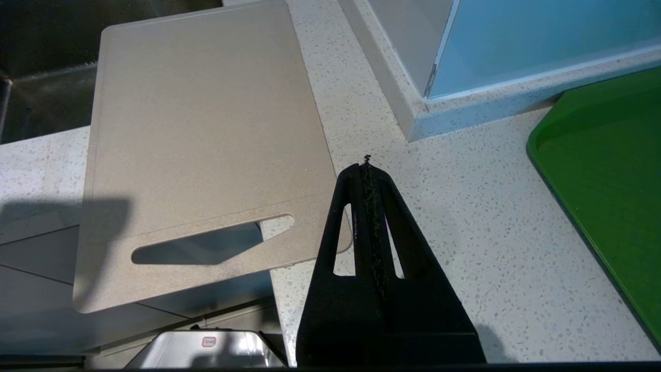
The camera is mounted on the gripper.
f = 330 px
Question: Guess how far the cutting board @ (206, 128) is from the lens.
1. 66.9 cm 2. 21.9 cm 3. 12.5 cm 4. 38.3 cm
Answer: 4. 38.3 cm

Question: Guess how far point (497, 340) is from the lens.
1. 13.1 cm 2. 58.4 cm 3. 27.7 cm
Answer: 3. 27.7 cm

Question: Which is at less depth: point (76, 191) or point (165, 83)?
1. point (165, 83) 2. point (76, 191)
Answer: 2. point (76, 191)

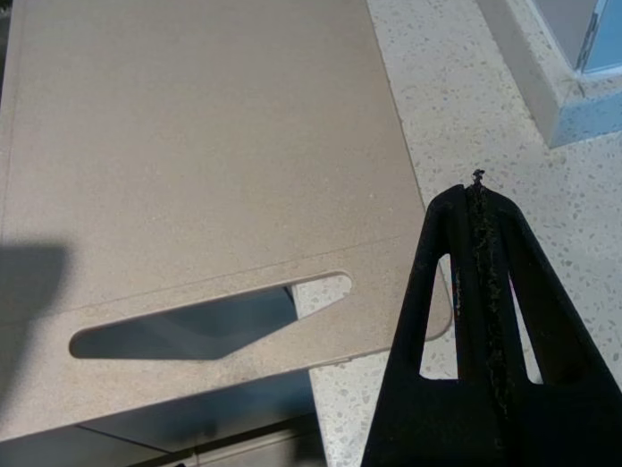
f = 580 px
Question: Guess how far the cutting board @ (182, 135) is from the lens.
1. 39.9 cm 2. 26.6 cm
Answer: 1. 39.9 cm

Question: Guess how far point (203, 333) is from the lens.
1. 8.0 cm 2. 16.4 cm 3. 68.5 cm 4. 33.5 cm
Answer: 4. 33.5 cm

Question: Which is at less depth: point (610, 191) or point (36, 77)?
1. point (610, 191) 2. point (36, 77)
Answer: 1. point (610, 191)

